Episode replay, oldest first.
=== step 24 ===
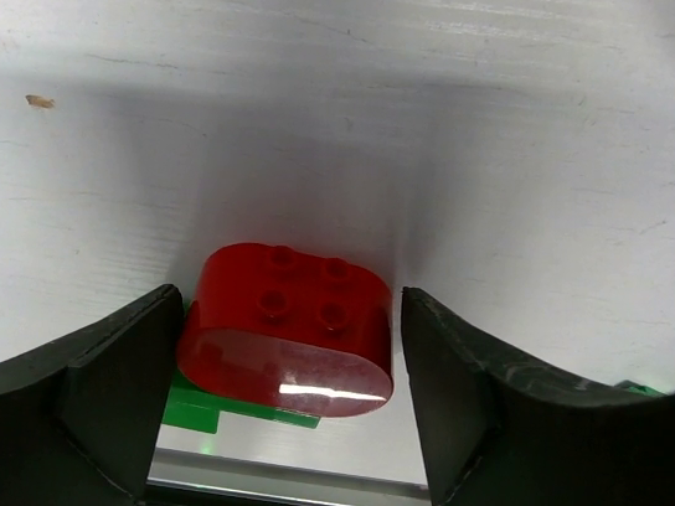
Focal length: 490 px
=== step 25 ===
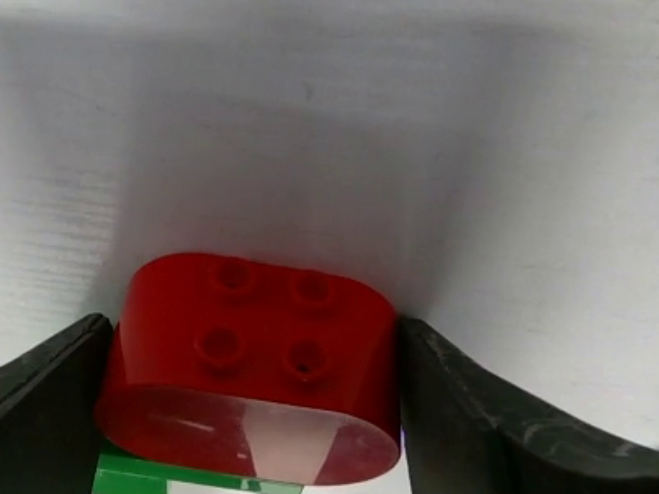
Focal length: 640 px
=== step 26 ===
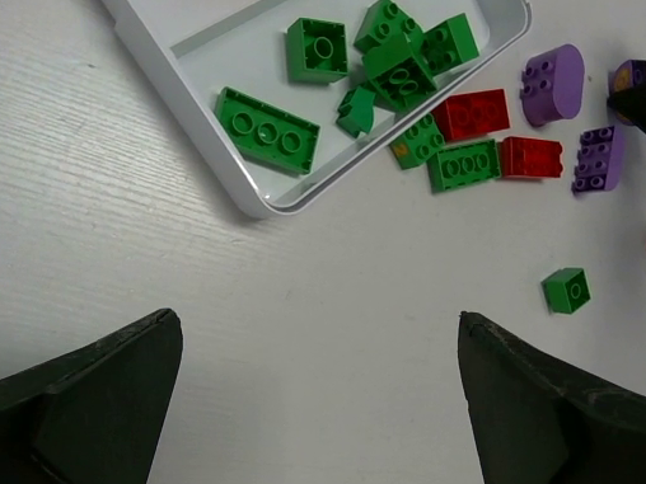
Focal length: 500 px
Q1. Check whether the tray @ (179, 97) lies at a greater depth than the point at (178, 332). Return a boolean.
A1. True

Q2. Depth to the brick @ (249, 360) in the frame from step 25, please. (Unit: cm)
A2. Approx. 11.8 centimeters.

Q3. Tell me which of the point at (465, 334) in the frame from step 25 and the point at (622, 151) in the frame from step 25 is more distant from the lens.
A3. The point at (465, 334) in the frame from step 25.

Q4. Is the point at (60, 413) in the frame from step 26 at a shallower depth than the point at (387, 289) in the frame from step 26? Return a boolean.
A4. True

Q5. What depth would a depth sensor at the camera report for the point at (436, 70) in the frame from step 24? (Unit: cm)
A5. Approx. 10.6 centimeters.

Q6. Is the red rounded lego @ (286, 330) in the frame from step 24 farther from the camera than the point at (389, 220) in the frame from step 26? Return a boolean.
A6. False

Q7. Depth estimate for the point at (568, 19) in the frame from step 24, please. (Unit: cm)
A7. Approx. 9.7 centimeters.

